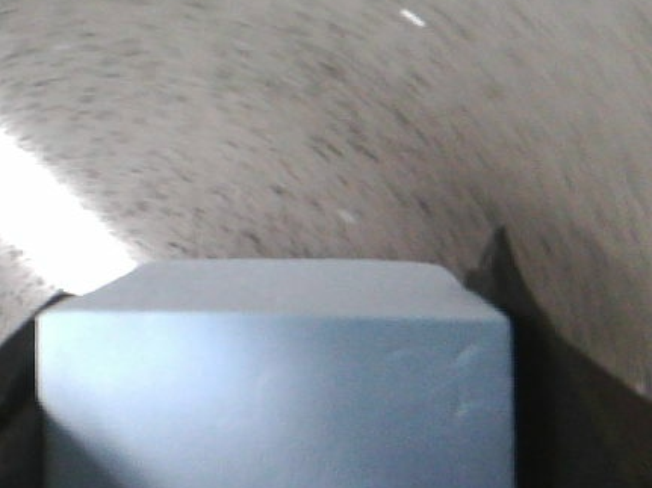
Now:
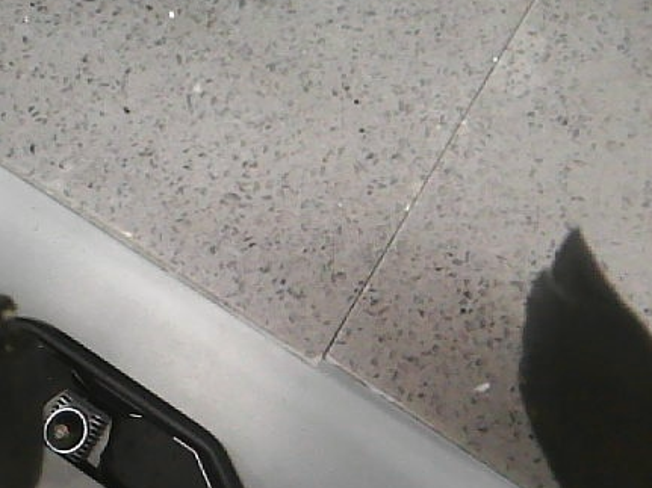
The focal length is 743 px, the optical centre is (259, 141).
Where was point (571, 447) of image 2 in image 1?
on the gripper
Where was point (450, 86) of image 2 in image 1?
out of view
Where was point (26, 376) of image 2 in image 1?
on the gripper
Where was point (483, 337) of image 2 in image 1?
out of view
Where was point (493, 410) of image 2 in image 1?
out of view
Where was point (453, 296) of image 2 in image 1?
out of view
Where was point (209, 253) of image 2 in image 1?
out of view
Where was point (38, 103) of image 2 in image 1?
out of view
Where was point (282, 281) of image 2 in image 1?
out of view
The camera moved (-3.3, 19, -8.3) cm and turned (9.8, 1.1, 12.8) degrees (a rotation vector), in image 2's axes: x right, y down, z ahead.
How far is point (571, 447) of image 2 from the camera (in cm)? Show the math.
In image 1: it moves with the camera, so can't triangulate
Estimated depth ≈ 9.1 cm
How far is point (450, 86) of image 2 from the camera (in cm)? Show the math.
In image 1: out of view, so can't triangulate
Estimated depth ≈ 26.2 cm
